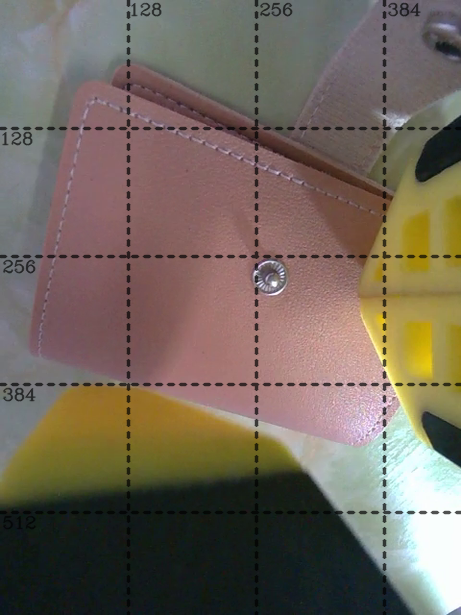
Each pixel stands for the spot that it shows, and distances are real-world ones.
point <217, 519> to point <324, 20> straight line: 0.094 m.
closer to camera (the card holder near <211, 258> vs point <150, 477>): Point <150, 477>.
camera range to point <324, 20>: 0.078 m.
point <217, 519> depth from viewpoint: 0.038 m.
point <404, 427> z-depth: 0.142 m.
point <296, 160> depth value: 0.085 m.
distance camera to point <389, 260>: 0.074 m.
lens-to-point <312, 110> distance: 0.085 m.
